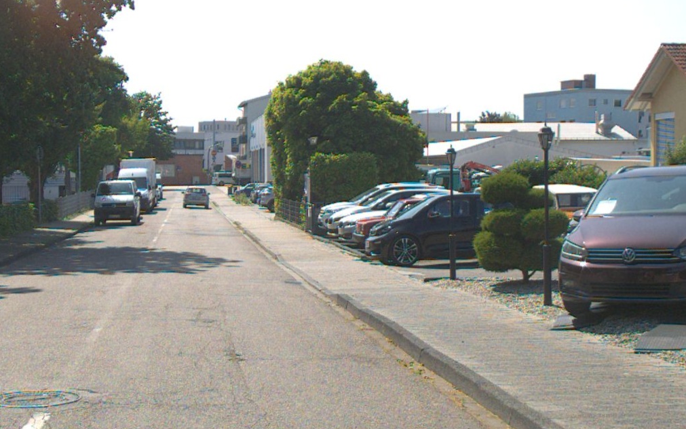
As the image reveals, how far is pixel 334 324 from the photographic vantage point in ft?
44.9

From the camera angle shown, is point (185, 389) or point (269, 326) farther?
point (269, 326)

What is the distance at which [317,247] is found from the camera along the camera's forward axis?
31673 mm

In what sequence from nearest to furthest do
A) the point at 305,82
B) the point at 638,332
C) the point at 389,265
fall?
1. the point at 638,332
2. the point at 389,265
3. the point at 305,82

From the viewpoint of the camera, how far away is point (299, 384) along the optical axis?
9057 millimetres

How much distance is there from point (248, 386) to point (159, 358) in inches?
63.9

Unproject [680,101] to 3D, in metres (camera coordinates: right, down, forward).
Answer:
(13.63, -4.39, 45.70)

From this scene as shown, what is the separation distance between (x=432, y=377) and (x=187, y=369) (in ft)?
7.09

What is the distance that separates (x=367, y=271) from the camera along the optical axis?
75.1 ft

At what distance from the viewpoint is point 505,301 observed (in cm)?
1554

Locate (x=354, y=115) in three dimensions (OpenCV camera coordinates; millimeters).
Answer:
(440, -3648, 42182)

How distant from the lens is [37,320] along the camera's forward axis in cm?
1330

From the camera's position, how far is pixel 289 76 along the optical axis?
46.1m

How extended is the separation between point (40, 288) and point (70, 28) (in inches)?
512

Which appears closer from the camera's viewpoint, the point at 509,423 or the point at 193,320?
the point at 509,423

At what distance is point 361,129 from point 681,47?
44.8 feet

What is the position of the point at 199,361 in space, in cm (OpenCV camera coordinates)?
(-133, 130, 1014)

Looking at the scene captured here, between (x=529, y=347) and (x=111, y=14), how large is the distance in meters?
24.2

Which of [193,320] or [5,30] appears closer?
[193,320]

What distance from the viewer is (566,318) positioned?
41.4 feet

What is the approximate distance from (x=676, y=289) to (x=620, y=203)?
262 cm

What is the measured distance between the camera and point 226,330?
1266 cm

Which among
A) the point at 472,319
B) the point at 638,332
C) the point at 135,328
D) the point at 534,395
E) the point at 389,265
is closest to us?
the point at 534,395
